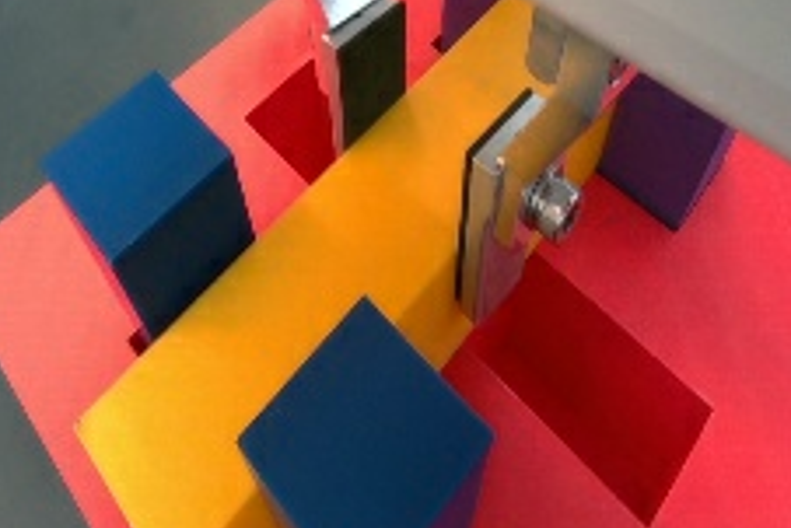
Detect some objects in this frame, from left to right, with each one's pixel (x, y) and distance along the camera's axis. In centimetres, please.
1. blue and purple block: [159, 201]; 11.0 cm
2. purple block: [663, 152]; 16.0 cm

